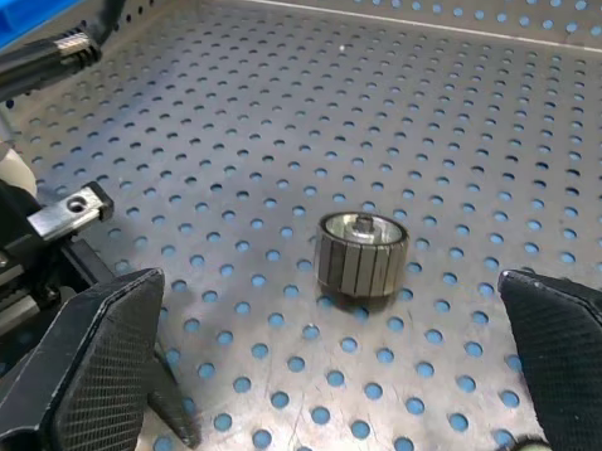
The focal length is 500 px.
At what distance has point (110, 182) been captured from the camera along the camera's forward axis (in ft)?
0.862

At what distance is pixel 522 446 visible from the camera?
5.89 inches

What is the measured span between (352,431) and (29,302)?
0.120 meters

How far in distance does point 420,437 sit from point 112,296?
0.132m

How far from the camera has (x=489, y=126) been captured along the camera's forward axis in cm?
29.1

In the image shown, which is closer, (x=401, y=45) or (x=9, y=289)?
(x=9, y=289)

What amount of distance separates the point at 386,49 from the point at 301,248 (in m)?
0.200

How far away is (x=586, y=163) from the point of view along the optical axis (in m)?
0.266

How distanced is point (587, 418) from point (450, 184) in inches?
7.60

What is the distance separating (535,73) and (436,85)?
6.9 centimetres

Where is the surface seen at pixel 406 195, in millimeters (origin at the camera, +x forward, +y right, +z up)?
(256, 53, 15)

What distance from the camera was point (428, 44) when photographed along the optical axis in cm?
36.8

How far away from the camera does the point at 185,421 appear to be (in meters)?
0.167

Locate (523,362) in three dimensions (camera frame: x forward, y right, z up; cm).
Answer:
(9.6, 4.3, -2.6)

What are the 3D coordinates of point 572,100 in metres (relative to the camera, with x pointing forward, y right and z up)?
(0.310, 0.165, 0.076)

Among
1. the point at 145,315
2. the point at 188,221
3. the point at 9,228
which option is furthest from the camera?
the point at 188,221

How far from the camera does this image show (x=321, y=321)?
20.4 centimetres

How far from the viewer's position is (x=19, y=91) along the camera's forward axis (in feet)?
0.407

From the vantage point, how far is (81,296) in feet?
0.268

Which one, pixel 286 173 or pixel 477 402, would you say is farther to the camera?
pixel 286 173

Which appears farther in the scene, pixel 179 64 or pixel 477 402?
pixel 179 64

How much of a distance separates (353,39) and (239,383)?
0.929 ft

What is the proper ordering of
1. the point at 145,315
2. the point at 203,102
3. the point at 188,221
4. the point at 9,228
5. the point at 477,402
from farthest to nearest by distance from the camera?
the point at 203,102 → the point at 188,221 → the point at 477,402 → the point at 9,228 → the point at 145,315
